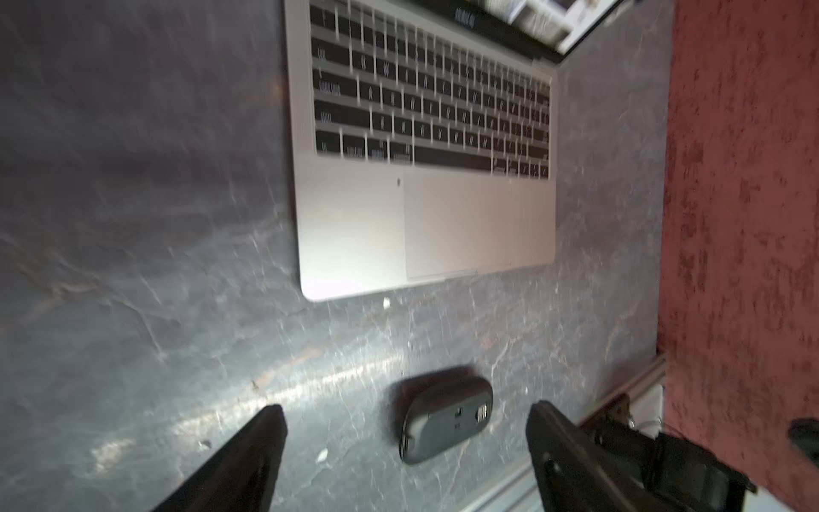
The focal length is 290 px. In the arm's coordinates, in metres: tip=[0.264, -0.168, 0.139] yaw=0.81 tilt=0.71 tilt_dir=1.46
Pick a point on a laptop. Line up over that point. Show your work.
Laptop: pixel (425, 93)
Going straight down, the gripper lands at: (302, 320)
Gap right in the image ≈ 0.100 m
Gap up in the image ≈ 0.167 m
Image right, in the arm's axes = (cos(yaw), sin(yaw)) = (cos(0.81), sin(0.81)) = (0.689, 0.724)
Image up, in the arm's axes = (-sin(yaw), cos(yaw)) = (-0.724, 0.689)
Move = gap right * image right + gap up * image up = 0.100 * (0.689, 0.724) + 0.167 * (-0.724, 0.689) = (-0.052, 0.187) m
Goal = tip + move = (0.264, -0.168) + (-0.052, 0.187) = (0.212, 0.019) m
Distance to move = sqrt((-0.052)^2 + 0.187^2) = 0.194 m
Lined up before moving (within 0.02 m)? 0.194 >= 0.02, so no
